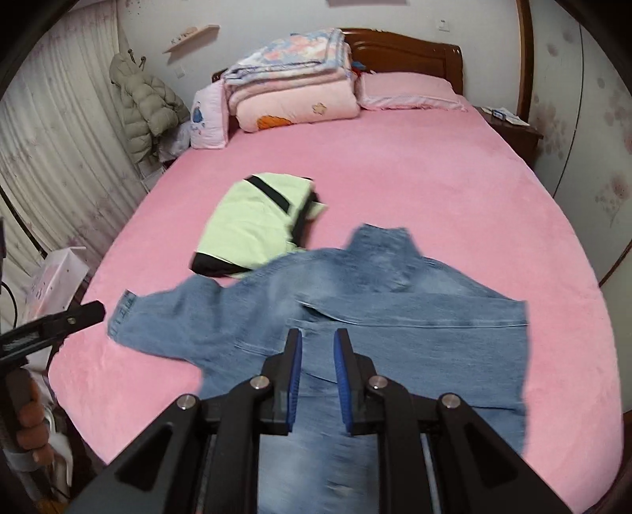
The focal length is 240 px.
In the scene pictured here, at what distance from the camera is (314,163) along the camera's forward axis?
774mm

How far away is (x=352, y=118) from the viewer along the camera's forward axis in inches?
39.91

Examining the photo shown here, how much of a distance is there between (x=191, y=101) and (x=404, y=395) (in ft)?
7.687

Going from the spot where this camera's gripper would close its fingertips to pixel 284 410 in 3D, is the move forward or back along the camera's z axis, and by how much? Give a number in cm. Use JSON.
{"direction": "back", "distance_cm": 5.9}

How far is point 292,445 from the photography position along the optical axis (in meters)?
0.282

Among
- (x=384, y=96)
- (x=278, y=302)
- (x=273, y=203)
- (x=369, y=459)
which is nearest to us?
(x=369, y=459)

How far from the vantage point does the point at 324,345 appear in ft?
1.274

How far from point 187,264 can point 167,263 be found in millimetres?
90

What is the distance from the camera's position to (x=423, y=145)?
0.758 m

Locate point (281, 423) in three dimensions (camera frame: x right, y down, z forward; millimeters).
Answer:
(-11, 48, 66)

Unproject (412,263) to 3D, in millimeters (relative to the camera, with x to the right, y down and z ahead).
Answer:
(186, -17, 443)

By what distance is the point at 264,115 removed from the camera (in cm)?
102.1

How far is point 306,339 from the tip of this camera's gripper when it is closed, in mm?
284

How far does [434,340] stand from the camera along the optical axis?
14.06 inches

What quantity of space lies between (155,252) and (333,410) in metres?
0.698

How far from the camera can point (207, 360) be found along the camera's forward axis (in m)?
0.388

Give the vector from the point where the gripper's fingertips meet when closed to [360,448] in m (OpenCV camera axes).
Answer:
(0.060, 0.208, 0.138)

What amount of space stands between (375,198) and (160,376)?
670mm

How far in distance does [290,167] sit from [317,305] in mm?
561

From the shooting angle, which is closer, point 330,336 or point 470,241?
point 330,336

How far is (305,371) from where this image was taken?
1.189ft

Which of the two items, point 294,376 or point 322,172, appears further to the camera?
point 322,172

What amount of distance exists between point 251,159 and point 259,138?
240 mm

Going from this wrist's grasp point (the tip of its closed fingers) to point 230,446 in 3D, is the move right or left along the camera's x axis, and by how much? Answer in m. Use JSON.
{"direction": "left", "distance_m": 0.024}

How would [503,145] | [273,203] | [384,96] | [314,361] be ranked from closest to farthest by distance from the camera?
[314,361]
[273,203]
[503,145]
[384,96]

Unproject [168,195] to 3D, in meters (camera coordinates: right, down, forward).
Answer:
(-0.659, -0.343, 0.887)
